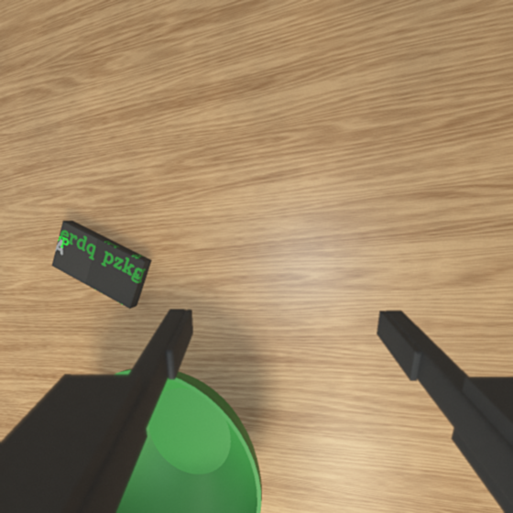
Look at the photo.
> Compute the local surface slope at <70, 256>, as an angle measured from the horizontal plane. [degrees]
0
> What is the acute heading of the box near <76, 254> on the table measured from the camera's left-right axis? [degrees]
22
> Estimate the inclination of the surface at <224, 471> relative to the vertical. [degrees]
52
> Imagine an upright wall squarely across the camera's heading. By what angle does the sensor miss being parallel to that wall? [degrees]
73
